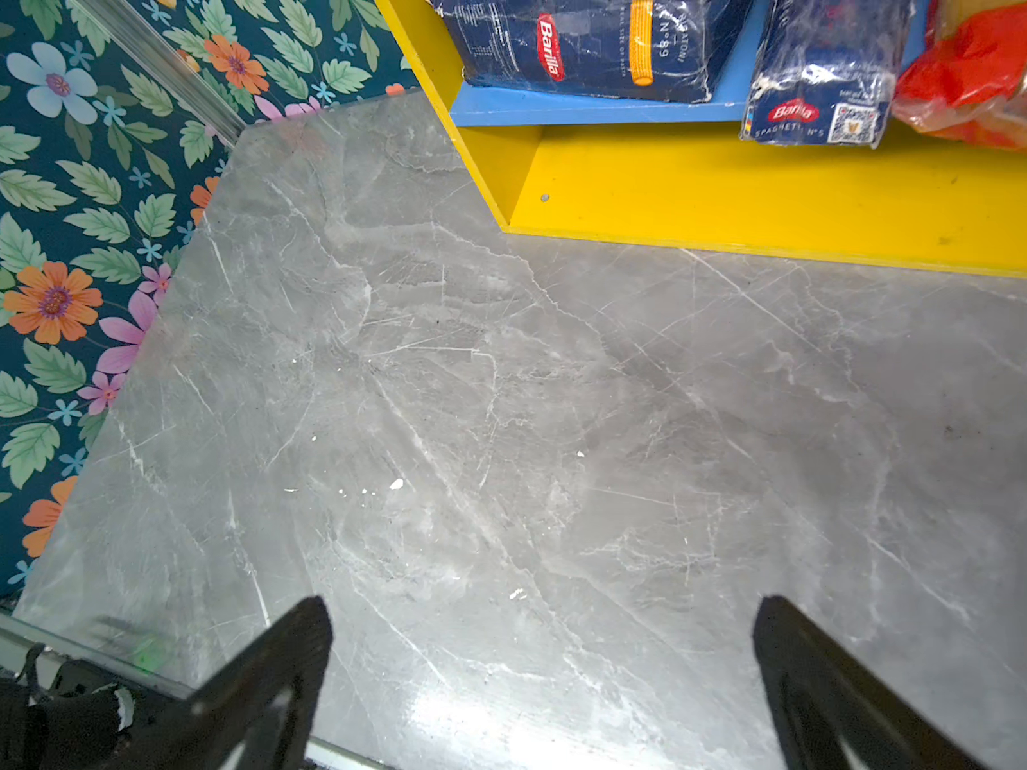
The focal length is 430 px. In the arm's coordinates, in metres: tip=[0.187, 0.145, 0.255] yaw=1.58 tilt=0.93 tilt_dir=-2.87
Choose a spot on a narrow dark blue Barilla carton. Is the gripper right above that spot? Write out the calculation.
Narrow dark blue Barilla carton: pixel (834, 43)
Where the gripper would land: (650, 587)
Gap right in the image ≈ 0.126 m
Gap up in the image ≈ 0.218 m
Image right, in the arm's axes = (cos(yaw), sin(yaw)) = (cos(1.58), sin(1.58)) = (-0.009, 1.000)
Image up, in the arm's axes = (-sin(yaw), cos(yaw)) = (-1.000, -0.009)
Move = gap right * image right + gap up * image up = 0.126 * (-0.009, 1.000) + 0.218 * (-1.000, -0.009) = (-0.219, 0.124) m
Target = tip + move = (0.187, 0.145) + (-0.219, 0.124) = (-0.032, 0.269) m
Distance to move = sqrt((-0.219)^2 + 0.124^2) = 0.252 m
Lined up (within 0.02 m)? 0.252 >= 0.02, so no
